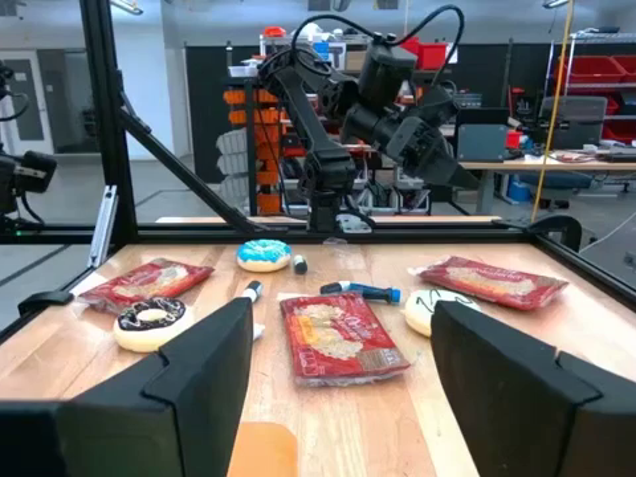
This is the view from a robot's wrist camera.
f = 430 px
In this image, the depth of pixel [513, 253] is roughly 72 cm.
Between pixel [248, 167] and pixel [549, 24], the one closer to the camera is pixel [248, 167].
Pixel [188, 257] lies at roughly 69 cm from the camera.
